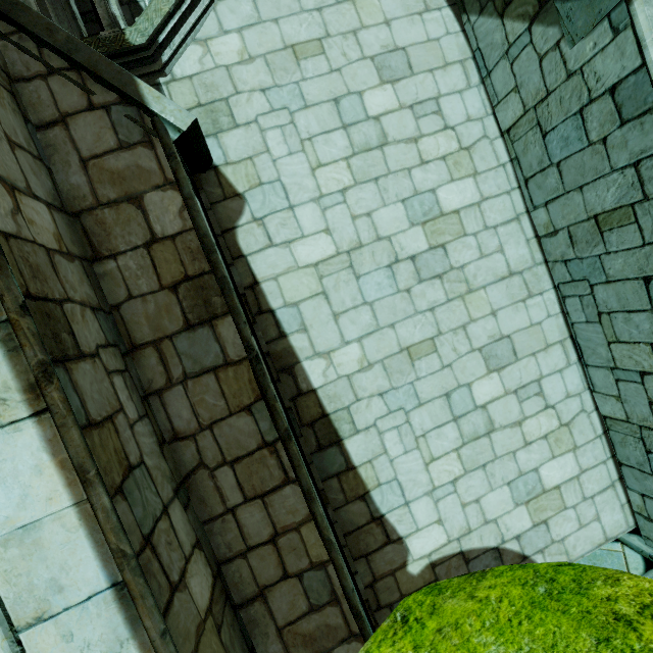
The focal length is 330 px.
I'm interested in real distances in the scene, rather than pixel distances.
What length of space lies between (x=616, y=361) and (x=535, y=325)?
2.82 feet

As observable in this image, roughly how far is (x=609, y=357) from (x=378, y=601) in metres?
3.82

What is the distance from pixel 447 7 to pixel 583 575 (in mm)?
5530

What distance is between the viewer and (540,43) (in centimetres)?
314

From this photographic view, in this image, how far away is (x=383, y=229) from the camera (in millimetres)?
3793

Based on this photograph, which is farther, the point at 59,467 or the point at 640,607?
the point at 59,467

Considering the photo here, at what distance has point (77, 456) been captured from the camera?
172cm

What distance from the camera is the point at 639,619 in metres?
1.11

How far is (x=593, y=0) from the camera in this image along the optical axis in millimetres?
2645

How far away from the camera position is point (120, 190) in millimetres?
2736

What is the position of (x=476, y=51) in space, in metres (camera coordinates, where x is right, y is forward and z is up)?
(1.77, 3.83, 3.23)

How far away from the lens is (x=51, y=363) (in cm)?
176

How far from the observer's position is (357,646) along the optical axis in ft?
9.85

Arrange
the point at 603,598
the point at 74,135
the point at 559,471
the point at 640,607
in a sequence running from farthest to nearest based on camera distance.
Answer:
the point at 559,471
the point at 74,135
the point at 603,598
the point at 640,607

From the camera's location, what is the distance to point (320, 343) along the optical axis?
145 inches

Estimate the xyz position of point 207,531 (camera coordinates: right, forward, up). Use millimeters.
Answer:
(-1026, 2818, -1766)

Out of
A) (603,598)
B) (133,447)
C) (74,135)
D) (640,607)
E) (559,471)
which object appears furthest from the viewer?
(559,471)

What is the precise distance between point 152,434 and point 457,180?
164 inches

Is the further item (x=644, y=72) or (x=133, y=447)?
(x=644, y=72)

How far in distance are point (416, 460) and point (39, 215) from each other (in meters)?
4.14

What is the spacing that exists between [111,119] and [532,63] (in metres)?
4.02

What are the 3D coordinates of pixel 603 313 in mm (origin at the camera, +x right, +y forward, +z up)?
(3011, 3549, 139)

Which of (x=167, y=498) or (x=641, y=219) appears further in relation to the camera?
(x=641, y=219)
